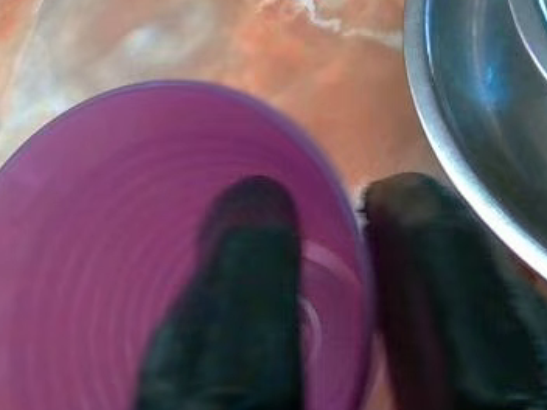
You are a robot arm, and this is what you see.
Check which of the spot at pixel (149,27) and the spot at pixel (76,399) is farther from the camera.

spot at pixel (149,27)

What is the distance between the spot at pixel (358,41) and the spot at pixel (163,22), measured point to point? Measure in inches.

3.3

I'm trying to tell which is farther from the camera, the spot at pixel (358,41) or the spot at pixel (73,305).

spot at pixel (358,41)

